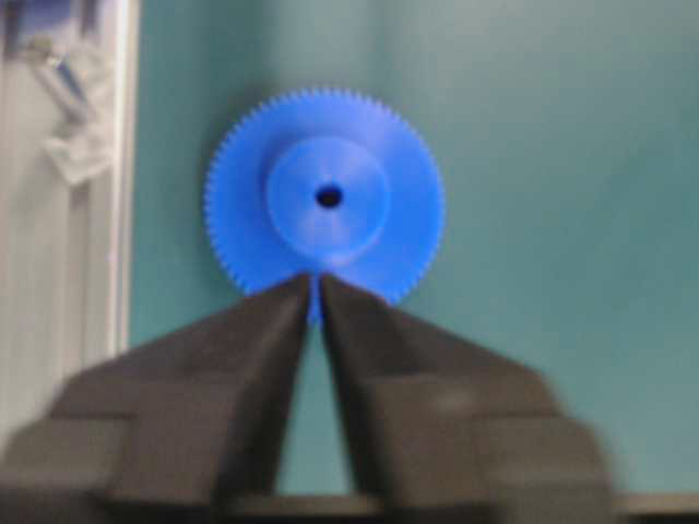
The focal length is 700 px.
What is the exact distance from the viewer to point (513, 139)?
0.307 m

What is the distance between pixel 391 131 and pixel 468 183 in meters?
0.057

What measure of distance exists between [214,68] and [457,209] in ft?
0.397

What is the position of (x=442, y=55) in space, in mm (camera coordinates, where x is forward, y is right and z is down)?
(307, 47, -90)

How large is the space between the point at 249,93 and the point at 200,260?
0.075m

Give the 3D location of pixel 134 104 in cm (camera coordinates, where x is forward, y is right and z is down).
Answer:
(29.6, -8.6, -6.5)

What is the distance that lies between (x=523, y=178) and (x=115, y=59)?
0.184 meters

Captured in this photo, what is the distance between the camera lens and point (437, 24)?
0.308 meters

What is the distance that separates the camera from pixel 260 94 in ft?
0.975

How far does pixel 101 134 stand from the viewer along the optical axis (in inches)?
11.42

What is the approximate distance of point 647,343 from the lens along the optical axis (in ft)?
1.020

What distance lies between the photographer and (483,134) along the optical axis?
12.05 inches

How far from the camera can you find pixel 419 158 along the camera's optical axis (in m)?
0.265

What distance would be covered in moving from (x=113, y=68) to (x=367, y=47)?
0.109m

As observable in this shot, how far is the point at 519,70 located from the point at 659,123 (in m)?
0.069

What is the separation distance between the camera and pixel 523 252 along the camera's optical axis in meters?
0.307

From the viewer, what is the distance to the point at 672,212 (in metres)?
0.313

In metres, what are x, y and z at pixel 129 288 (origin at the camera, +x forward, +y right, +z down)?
(0.278, -0.083, 0.013)
